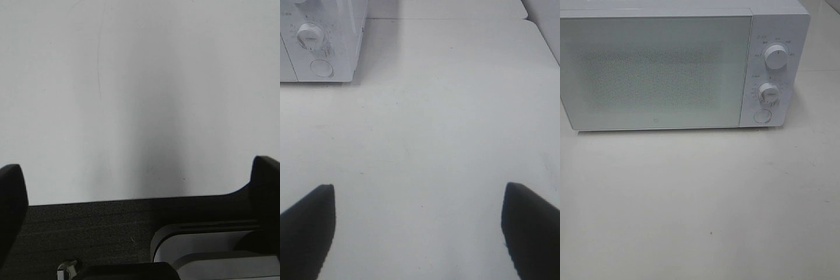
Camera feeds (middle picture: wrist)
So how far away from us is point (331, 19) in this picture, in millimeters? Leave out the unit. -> 416
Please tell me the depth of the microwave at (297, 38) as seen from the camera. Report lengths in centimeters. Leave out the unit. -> 42
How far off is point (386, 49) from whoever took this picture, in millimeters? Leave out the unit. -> 601
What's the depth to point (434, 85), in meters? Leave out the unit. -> 0.53
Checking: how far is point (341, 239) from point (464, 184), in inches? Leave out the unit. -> 7
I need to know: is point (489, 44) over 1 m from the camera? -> No.
